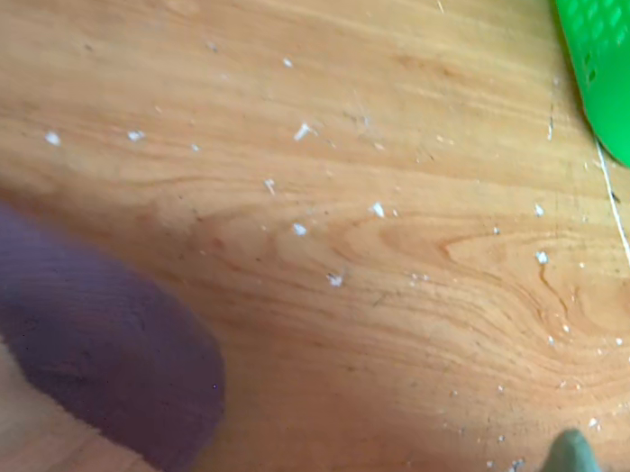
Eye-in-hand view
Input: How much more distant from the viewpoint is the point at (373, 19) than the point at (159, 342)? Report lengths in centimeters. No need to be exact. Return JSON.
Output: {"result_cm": 8}
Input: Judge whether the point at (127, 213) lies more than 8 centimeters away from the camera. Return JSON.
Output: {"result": true}
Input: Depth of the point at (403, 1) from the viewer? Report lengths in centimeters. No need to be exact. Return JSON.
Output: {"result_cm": 24}
